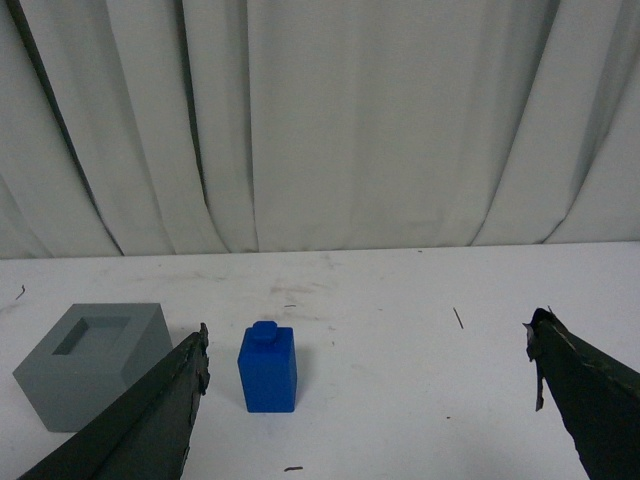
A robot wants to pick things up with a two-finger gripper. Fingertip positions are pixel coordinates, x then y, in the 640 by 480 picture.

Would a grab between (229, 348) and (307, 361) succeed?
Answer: Yes

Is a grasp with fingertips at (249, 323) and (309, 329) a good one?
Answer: No

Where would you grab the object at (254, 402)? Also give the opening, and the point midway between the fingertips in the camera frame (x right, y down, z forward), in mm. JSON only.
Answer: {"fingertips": [[231, 355], [305, 354]], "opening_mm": 67, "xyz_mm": [-48, 101, 364]}

